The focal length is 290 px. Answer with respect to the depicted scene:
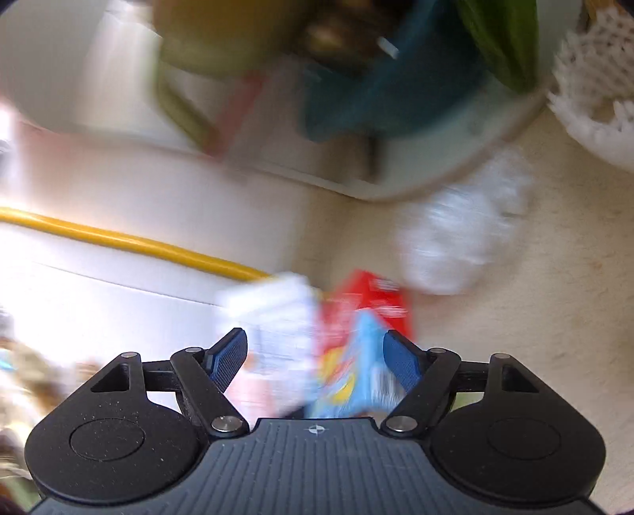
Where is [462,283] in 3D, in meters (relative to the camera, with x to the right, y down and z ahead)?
(0.078, 0.007, 0.150)

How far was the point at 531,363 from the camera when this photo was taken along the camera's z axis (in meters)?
0.10

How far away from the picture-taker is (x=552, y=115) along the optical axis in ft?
0.34

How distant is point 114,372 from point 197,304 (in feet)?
0.93

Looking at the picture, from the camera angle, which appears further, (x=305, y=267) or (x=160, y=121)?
(x=305, y=267)

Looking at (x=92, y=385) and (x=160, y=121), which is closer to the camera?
(x=92, y=385)

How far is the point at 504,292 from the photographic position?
12.7 cm

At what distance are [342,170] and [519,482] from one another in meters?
0.30

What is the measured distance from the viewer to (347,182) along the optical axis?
30.5 cm

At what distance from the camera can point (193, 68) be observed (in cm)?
15.7

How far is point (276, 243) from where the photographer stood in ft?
1.09

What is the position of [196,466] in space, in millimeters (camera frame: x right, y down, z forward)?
(-24, 38, 44)

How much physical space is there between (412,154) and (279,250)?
18.6 centimetres

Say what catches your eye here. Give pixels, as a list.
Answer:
- white carton (277,337)

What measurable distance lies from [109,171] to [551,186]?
36.9 cm

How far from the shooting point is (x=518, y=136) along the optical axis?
0.13 metres

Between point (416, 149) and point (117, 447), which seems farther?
point (416, 149)

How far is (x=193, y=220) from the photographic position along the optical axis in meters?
0.29
